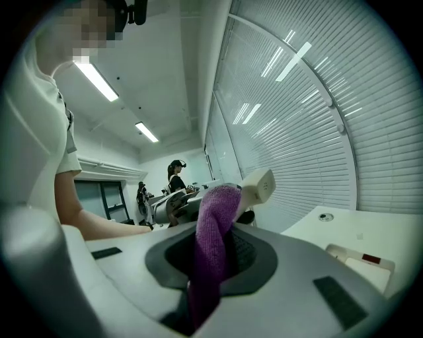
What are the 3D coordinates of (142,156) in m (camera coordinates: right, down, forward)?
(-3.430, -0.685, 4.266)

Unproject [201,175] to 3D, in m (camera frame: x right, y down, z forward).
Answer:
(-0.512, 0.201, 4.405)

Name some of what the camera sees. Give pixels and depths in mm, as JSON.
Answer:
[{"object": "cloth", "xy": [214, 227], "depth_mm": 72}]

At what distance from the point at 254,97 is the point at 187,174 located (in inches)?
158.91

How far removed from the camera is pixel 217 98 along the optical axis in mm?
1395

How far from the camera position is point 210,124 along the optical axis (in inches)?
86.90

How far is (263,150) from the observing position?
756 millimetres

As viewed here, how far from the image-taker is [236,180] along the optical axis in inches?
59.53

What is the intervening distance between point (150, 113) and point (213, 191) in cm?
377.9

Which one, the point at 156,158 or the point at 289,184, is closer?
the point at 289,184

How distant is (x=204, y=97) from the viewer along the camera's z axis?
6.524 ft

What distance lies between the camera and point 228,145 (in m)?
1.443

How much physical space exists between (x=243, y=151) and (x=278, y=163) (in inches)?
20.18

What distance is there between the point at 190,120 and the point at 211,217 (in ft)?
14.383

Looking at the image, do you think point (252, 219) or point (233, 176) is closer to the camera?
point (252, 219)

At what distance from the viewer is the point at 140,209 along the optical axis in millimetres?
3004

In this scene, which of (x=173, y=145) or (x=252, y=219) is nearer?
(x=252, y=219)

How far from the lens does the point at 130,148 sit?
12.131 ft
